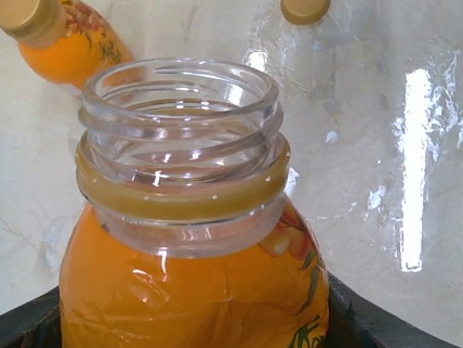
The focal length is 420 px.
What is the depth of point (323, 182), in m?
0.332
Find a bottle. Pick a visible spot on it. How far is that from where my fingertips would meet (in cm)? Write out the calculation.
Where the fingertips would meet: pixel (208, 270), depth ~ 14.8 cm
Bottle: pixel (195, 281), depth ~ 7.3 cm
Ahead = object depth - fingertip depth = 7.3 - 14.8 = -7.5 cm
Right of the fingertips ~ 0.2 cm
Down from the fingertips ~ -1.0 cm
Distance = sqrt(ahead**2 + right**2 + down**2) = sqrt((-7.5)**2 + 0.2**2 + (-1.0)**2) = 7.6 cm
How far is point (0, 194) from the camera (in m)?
0.384
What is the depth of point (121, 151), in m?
0.070
